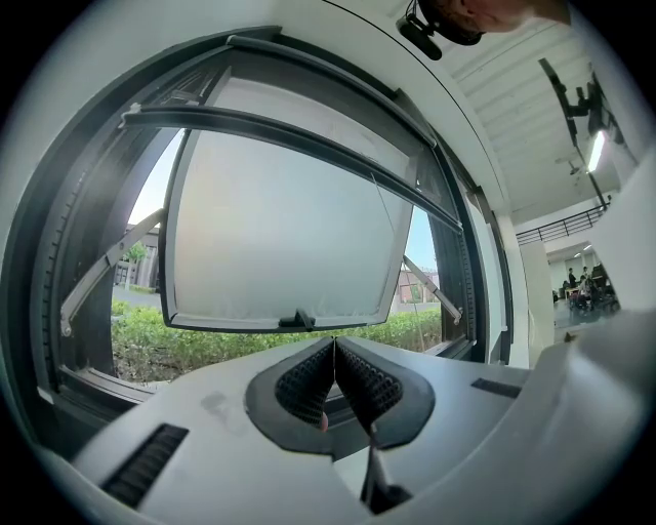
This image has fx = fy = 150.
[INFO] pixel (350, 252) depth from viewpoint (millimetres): 544
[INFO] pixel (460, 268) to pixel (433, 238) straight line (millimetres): 164
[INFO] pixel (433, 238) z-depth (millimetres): 524
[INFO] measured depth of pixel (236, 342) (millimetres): 862
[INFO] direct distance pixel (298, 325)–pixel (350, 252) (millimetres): 300
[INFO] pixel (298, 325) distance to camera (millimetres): 464
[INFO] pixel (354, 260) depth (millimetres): 557
